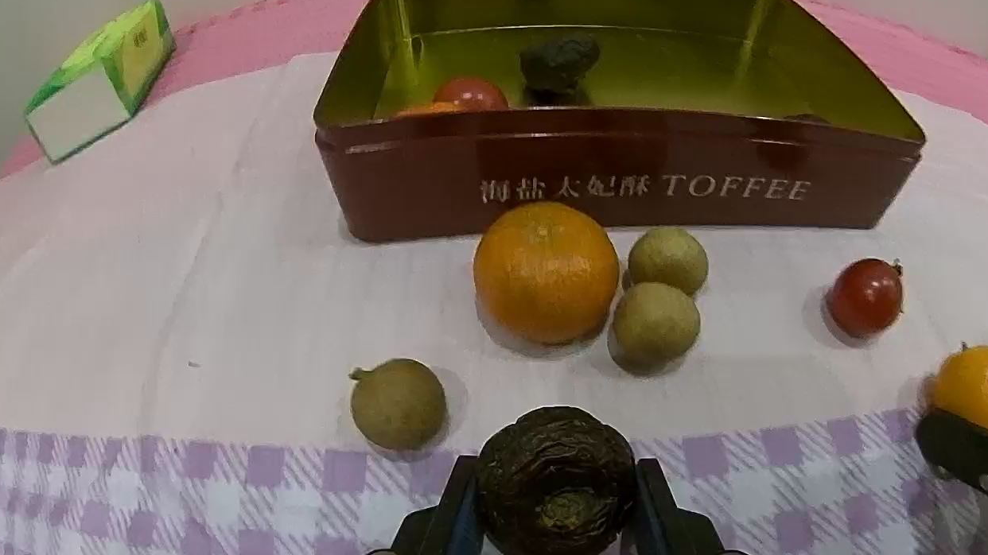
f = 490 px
Prompt: If the cherry tomato at (865, 296) were moved halfway toward the red tomato at (472, 91), would it then be left of the red tomato at (472, 91) in the camera's view?
Response: no

Prompt: After rotating the image 180 degrees, is the dark wrinkled fruit at (558, 481) on the left or right of the cherry tomato at (865, 296)?
Response: right

Prompt: Printing this photo line by line beginning at the top, would the cherry tomato at (865, 296) start printing earlier than the dark wrinkled fruit at (558, 481)?
Response: yes

